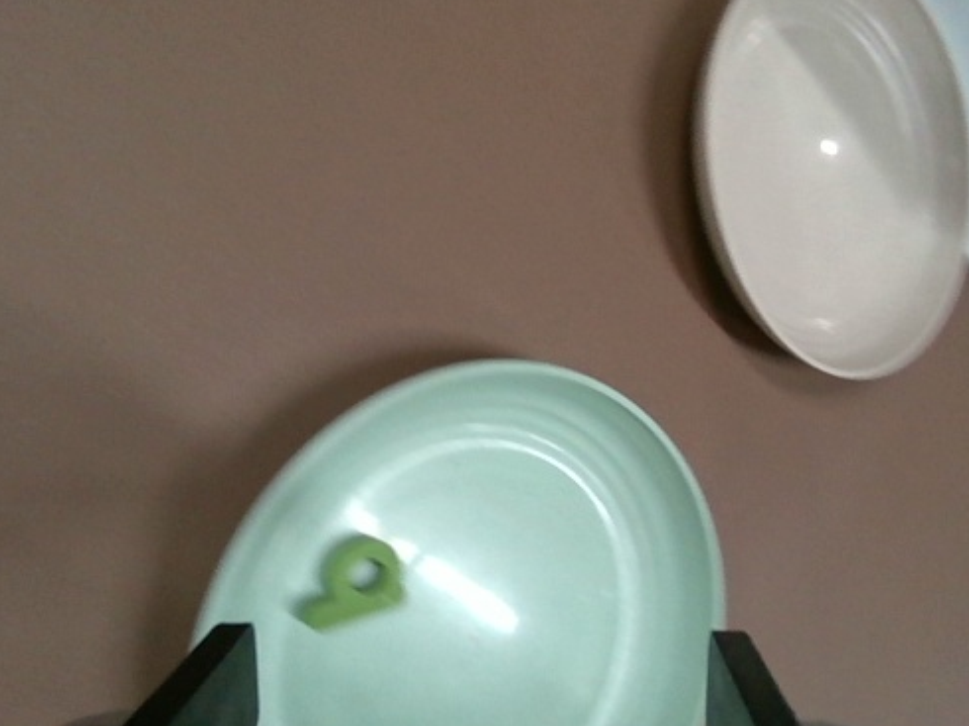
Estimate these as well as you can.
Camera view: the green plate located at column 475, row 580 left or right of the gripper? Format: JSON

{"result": "left"}

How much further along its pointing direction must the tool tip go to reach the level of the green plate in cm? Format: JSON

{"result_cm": 10.9}

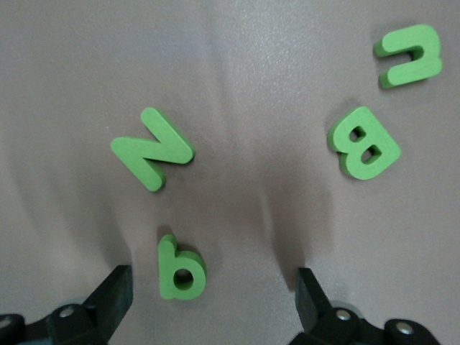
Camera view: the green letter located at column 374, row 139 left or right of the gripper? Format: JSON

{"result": "right"}

